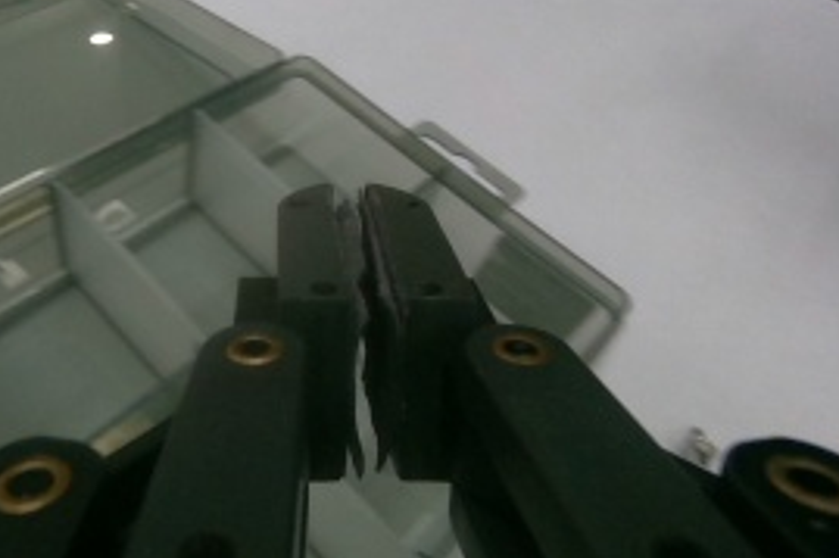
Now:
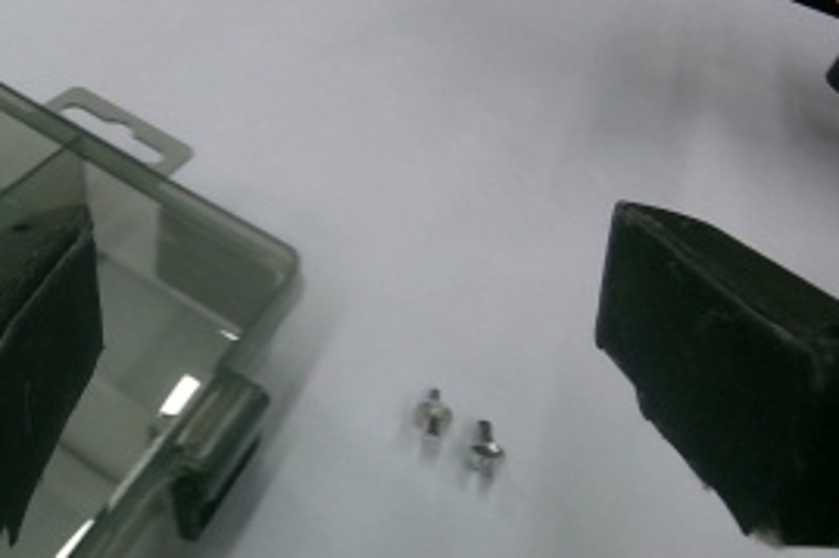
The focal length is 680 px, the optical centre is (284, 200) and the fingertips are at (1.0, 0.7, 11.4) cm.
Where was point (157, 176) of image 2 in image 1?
[507, 208]
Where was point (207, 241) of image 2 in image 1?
[539, 270]
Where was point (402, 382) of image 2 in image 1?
[669, 417]
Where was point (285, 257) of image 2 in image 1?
[614, 296]
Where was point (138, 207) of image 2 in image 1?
[483, 231]
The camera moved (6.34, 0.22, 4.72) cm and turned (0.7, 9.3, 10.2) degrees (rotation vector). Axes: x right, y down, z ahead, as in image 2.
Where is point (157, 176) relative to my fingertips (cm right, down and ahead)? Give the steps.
Same point in image 1: (507, 208)
Lens distortion: small
Without the rotation = (507, 208) rotated by (-0.7, -9.3, -10.2) degrees = (389, 187)
Shift in x = 389 − 157 = 232 px
Pixels from centre = 389 − 284 = 105 px
Depth = (focal length × move right − pixels from centre × move ahead) ÷ shift = (680 × 6.34 − 105 × 4.72) ÷ 232 = (4311.2 − 495.6) ÷ 232 = 3815.6 ÷ 232 = 16.4 cm
Right of the camera = (x − centre x) × depth ÷ focal length = (157 − 284) × 16.4 ÷ 680 = -3.1 cm
Down from the camera = (y − centre y) × depth ÷ focal length = (176 − 200) × 16.4 ÷ 680 = -0.6 cm
From the fingertips = (right, down, depth) − fingertips = (-3.1, -0.6, 16.4) − (1.0, 0.7, 11.4) = (-4.1, -1.3, 5.0) cm
Would the fingertips close on that exact spot? no
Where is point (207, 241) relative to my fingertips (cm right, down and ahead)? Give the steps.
Same point in image 1: (539, 270)
Lens distortion: small
Without the rotation = (539, 270) rotated by (-0.7, -9.3, -10.2) degrees = (429, 240)
Shift in x = 429 − 207 = 222 px
Pixels from centre = 429 − 284 = 145 px
Depth = (focal length × move right − pixels from centre × move ahead) ÷ shift = (680 × 6.34 − 145 × 4.72) ÷ 222 = (4311.2 − 684.4) ÷ 222 = 3626.8 ÷ 222 = 16.3 cm
Right of the camera = (x − centre x) × depth ÷ focal length = (207 − 284) × 16.3 ÷ 680 = -1.8 cm
Down from the camera = (y − centre y) × depth ÷ focal length = (241 − 200) × 16.3 ÷ 680 = 1.0 cm
From the fingertips = (right, down, depth) − fingertips = (-1.8, 1.0, 16.3) − (1.0, 0.7, 11.4) = (-2.8, 0.3, 4.9) cm
Would the fingertips close on that exact spot? no
